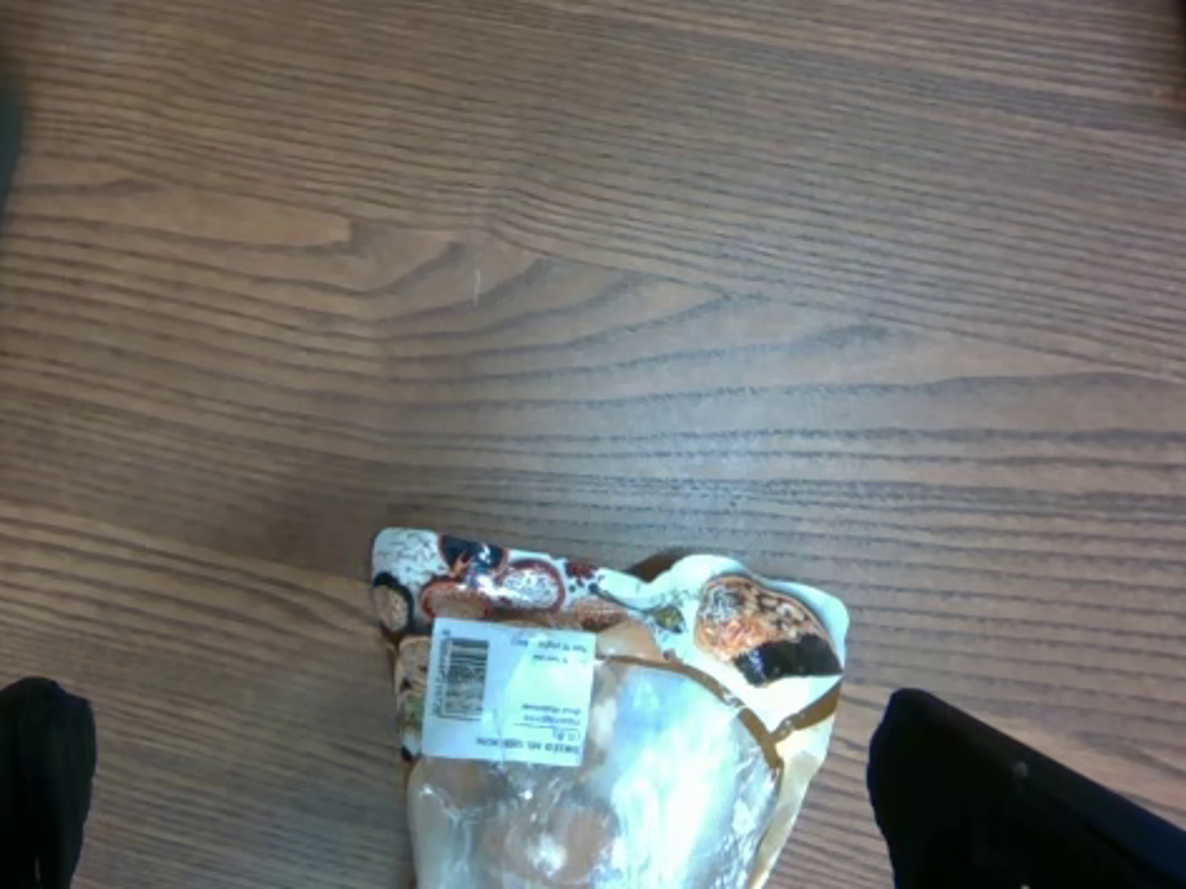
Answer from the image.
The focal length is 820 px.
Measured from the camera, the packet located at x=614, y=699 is 24.8 cm away.
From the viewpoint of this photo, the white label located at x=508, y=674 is 24.2 cm away.
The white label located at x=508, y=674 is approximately 4.8 cm in width.
